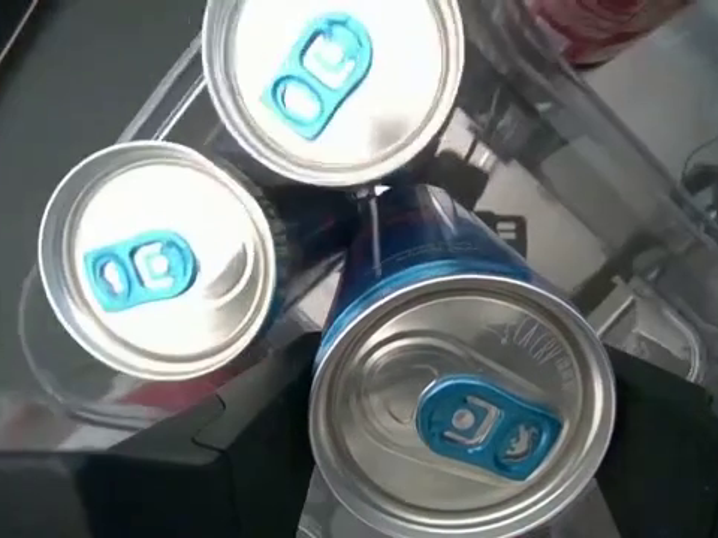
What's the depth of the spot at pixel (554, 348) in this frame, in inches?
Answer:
About 3.0 inches.
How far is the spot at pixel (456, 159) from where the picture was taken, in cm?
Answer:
About 22.2 centimeters.
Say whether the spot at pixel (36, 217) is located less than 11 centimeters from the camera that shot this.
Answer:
No.
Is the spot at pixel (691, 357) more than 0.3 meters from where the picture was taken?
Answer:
No.
